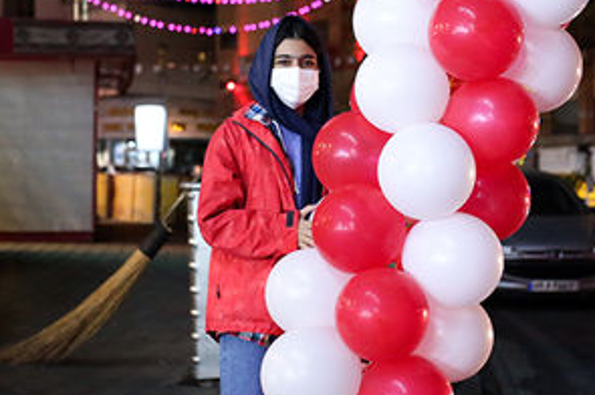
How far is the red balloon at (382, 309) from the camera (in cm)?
325.4
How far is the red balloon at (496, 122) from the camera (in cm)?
339.8
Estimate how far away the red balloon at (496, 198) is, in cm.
357.6
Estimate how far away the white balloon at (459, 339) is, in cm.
342.1
